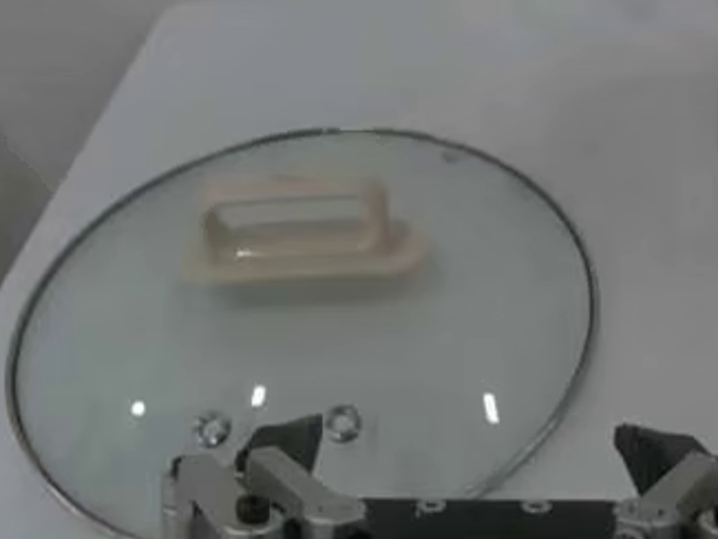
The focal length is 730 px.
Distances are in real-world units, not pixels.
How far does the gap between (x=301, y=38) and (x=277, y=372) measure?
329 mm

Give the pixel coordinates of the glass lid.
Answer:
(303, 328)

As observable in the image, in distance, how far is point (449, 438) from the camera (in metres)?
0.28

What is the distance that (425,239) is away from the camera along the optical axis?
0.33 meters

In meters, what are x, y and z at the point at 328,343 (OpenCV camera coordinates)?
(-0.013, 0.033, 0.327)

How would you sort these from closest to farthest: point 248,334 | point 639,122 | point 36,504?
1. point 36,504
2. point 248,334
3. point 639,122

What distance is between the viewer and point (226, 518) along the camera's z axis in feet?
0.50

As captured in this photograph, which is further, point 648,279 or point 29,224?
point 29,224

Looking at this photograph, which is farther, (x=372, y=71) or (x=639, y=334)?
(x=372, y=71)

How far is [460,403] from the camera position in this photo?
295 millimetres

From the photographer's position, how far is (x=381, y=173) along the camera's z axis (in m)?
0.41

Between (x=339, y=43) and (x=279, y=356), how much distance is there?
1.009 ft

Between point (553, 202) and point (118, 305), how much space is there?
0.23m

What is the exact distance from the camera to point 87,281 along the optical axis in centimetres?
38.0

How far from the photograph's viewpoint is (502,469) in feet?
0.90

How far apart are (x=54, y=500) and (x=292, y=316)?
0.12 metres

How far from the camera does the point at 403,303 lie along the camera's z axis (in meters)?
0.34

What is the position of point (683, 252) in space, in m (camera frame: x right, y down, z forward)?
(0.162, -0.008, 0.347)
